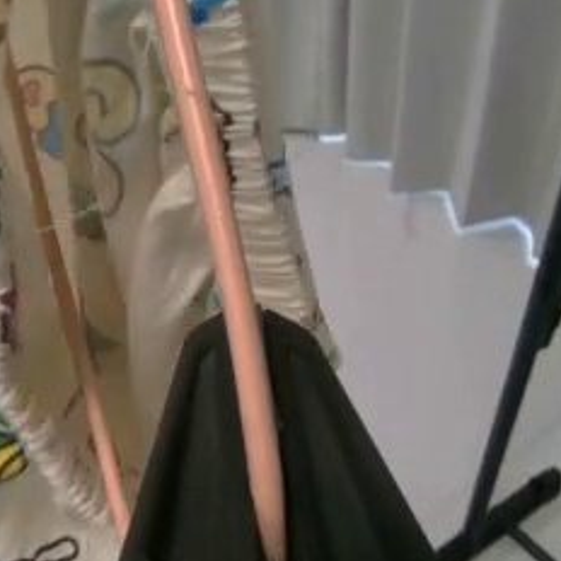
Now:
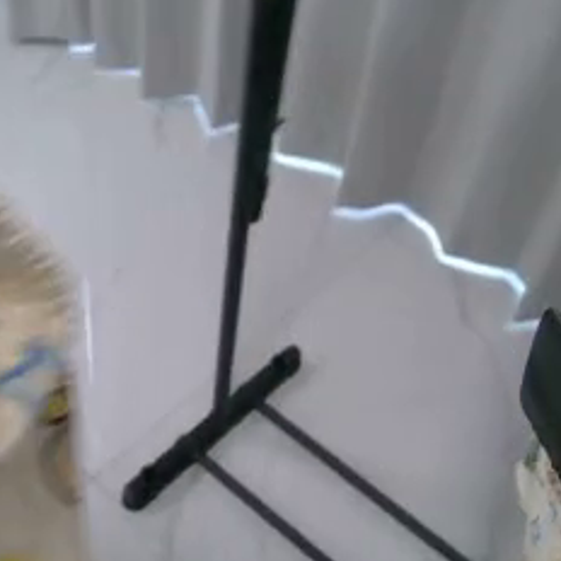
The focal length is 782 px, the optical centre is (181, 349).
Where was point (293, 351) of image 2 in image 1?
[554, 474]
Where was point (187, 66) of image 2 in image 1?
[441, 163]
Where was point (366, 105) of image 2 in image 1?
out of view
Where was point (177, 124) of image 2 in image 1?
[427, 220]
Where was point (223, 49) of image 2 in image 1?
[486, 148]
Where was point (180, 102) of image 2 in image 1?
[429, 198]
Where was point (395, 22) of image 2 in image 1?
out of view
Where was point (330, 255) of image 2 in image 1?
out of view
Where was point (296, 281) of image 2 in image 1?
[556, 397]
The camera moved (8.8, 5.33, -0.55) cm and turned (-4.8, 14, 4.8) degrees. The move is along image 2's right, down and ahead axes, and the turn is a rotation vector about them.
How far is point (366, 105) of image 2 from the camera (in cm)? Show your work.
Same point in image 1: out of view, so can't triangulate
Depth ≈ 139.3 cm
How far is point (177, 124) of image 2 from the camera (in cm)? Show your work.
Same point in image 1: (427, 220)
Lens distortion: small
With the camera's turn undone = (427, 220) rotated by (4.8, -14, -4.8) degrees = (217, 147)
Shift in x = 217 - 177 = 40 px
Pixels from centre = 217 - 181 = 36 px
Depth = (focal length * move right - pixels from centre * move ahead) / shift = (782 * 8.8 - 36 * (-0.55)) / 40 = (6881.6 - (-19.8)) / 40 = 6901.4 / 40 = 172.5 cm
